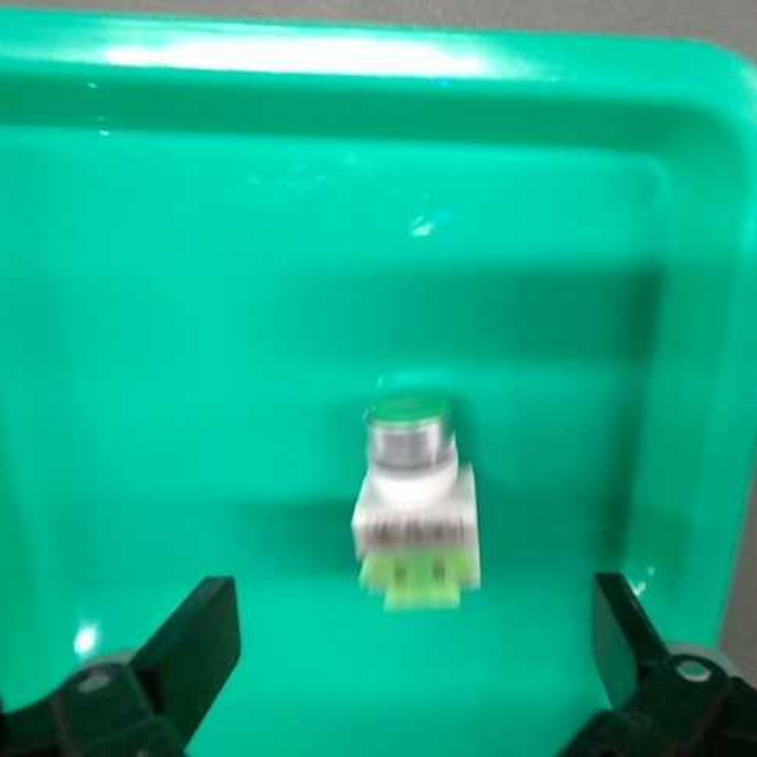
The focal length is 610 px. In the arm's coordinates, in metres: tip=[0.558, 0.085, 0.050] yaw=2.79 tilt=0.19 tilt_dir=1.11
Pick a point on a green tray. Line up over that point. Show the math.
Green tray: pixel (737, 238)
Going straight down, the gripper lands at: (423, 564)
Error right in the image ≈ 0.086 m
Error up in the image ≈ 0.096 m
Image right, in the arm's axes = (cos(yaw), sin(yaw)) = (cos(2.79), sin(2.79)) = (-0.939, 0.344)
Image up, in the arm's axes = (-sin(yaw), cos(yaw)) = (-0.344, -0.939)
Move = error right × image right + error up × image up = 0.086 × (-0.939, 0.344) + 0.096 × (-0.344, -0.939) = (-0.114, -0.061) m
New position = tip + move = (0.558, 0.085) + (-0.114, -0.061) = (0.444, 0.024) m
Distance to move = √((-0.114)² + (-0.061)²) = 0.129 m
Lined up to begin with (within 0.02 m)? 0.129 ≥ 0.02, so no
